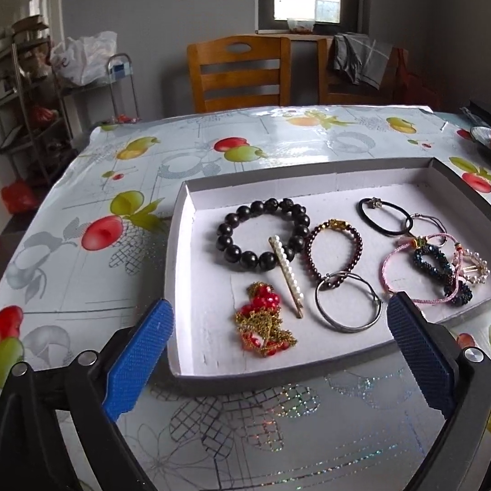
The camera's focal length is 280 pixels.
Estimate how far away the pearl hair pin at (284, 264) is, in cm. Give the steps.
Physical size ~ 6.6 cm
Opposite edges: (273, 235), (303, 314)
Apparent size = sqrt((303 - 273)**2 + (314 - 235)**2) = 85 px
Distance = focal length * physical size / apparent size = 280 * 6.6 / 85 = 21.7 cm
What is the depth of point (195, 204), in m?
0.28
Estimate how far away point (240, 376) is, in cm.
12.1
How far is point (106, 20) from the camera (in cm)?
81.6
